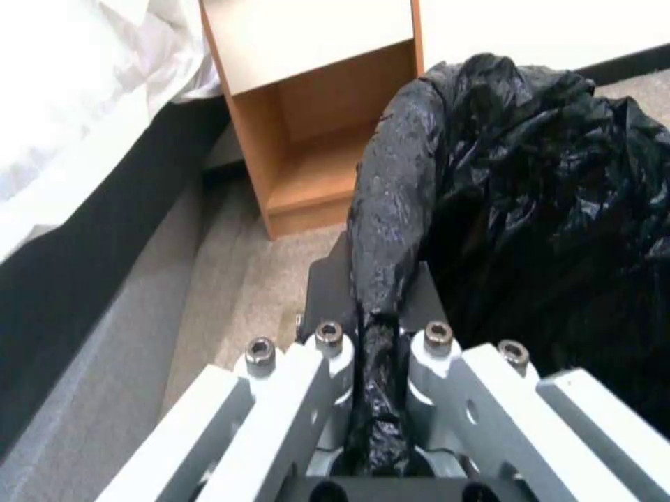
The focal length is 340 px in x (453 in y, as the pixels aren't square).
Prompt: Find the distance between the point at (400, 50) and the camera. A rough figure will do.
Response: 89 cm

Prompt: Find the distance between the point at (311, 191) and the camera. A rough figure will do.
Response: 79 cm

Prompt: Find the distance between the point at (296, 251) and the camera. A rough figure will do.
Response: 77 cm

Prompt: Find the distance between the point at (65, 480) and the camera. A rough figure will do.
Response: 38 cm

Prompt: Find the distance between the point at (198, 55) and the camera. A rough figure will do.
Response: 56 cm

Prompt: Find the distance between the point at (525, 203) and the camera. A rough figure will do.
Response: 18 cm

